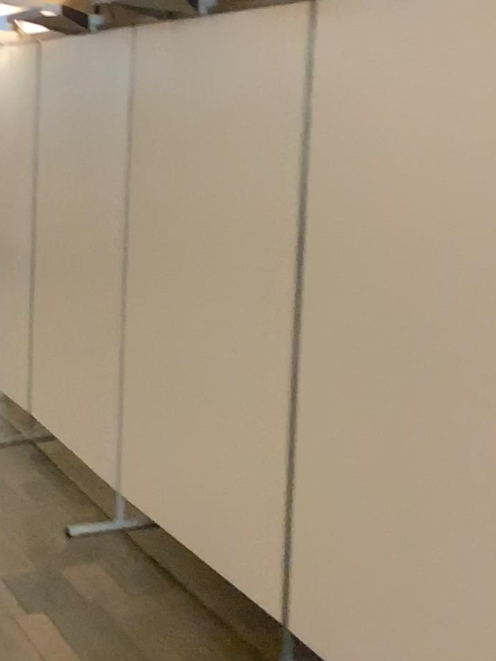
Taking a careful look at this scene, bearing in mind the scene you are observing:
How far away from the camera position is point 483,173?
252 cm

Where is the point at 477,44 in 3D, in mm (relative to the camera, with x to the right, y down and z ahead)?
(505, -628, 2503)

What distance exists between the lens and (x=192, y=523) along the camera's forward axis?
3961mm

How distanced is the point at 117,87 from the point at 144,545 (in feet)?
5.68

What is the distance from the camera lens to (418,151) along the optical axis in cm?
272

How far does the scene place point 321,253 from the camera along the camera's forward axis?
10.2 ft

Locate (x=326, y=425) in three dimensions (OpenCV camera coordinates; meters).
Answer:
(0.21, 0.26, 3.14)

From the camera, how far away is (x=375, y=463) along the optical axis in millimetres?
2953

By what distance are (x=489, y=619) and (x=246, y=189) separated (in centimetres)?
147

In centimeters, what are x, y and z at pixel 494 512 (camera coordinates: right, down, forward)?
(53, 39, 256)

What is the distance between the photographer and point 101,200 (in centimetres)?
442

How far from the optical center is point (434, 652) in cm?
278

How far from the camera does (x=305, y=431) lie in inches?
128

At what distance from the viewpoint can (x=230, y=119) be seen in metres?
3.54
